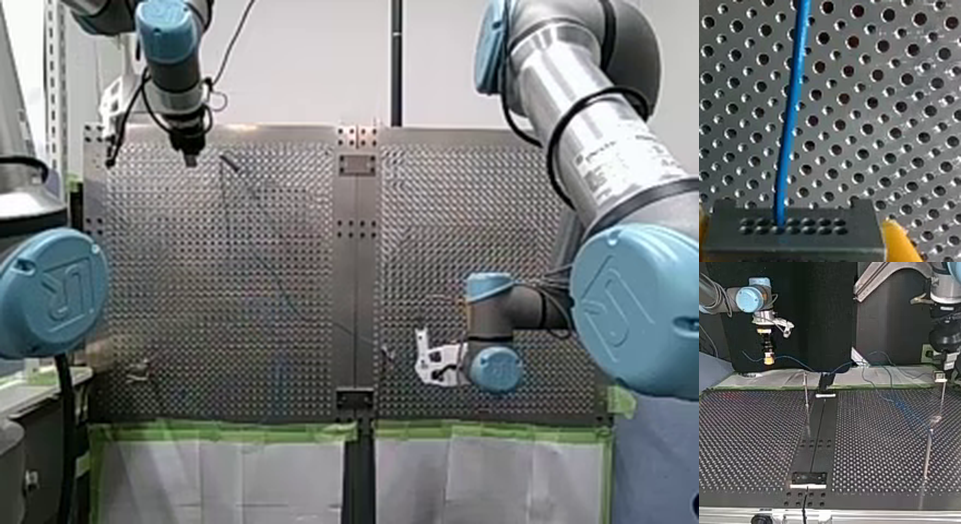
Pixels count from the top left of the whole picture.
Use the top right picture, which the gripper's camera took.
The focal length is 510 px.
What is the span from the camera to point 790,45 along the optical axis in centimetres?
35.3

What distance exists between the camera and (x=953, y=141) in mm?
377

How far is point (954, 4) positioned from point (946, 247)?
0.184 meters

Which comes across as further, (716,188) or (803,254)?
(716,188)

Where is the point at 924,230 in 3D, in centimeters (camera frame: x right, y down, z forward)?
(7.3, 7.7, 40.1)

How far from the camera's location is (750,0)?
1.133 ft

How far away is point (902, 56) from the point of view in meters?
0.353

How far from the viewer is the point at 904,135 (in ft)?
1.224

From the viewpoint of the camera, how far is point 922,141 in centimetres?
37.6

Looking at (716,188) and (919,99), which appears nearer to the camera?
(919,99)

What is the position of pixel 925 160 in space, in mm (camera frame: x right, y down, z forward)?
(70, 22, 379)

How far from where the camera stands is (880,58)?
1.161 ft

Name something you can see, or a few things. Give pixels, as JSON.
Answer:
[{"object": "dark grey connector", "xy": [793, 233]}, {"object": "blue cable", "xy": [790, 114]}]

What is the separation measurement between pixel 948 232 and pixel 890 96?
0.391 feet

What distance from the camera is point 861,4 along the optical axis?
1.122ft

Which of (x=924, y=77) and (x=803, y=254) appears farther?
(x=924, y=77)

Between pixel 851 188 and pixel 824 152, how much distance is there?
0.036 metres
